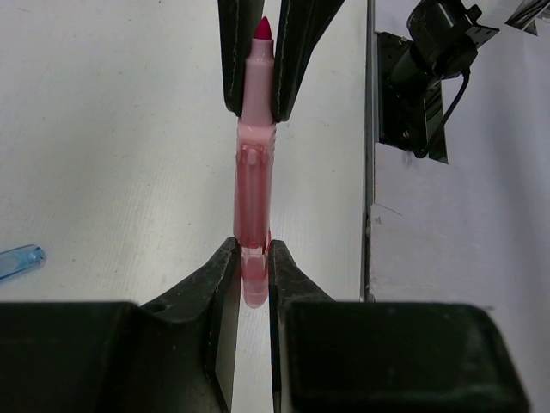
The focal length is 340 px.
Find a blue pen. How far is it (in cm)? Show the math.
Location: (20, 260)
Endpoints: (16, 248), (24, 271)
Apparent size = sqrt((24 - 16)^2 + (271 - 248)^2) = 24 px
True size: about 2.2 cm
Depth = focal length * true size / apparent size = 340 * 2.2 / 24 = 31.2 cm
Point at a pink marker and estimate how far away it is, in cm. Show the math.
Location: (256, 124)
Endpoints: (237, 161), (273, 163)
Apparent size = sqrt((273 - 237)^2 + (163 - 161)^2) = 36 px
True size: about 1.2 cm
Depth = focal length * true size / apparent size = 340 * 1.2 / 36 = 11.3 cm
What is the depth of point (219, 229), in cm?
35.8
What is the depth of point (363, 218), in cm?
40.9
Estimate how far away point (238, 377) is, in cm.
31.4
